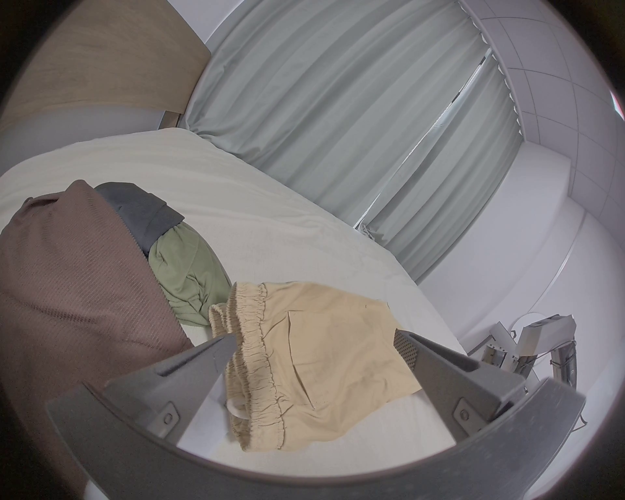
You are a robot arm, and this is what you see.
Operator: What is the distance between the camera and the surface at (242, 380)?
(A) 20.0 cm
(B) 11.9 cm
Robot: (B)
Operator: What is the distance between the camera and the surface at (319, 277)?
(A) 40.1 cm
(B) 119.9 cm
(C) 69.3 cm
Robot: (A)
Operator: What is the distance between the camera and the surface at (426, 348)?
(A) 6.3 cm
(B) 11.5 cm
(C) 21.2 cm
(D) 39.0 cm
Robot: (A)
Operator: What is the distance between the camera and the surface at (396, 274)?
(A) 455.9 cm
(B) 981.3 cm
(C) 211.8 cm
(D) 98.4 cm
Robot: (D)
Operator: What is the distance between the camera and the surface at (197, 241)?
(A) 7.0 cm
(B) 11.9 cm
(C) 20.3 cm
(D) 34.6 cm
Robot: (C)
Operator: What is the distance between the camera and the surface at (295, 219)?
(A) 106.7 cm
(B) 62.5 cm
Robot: (B)
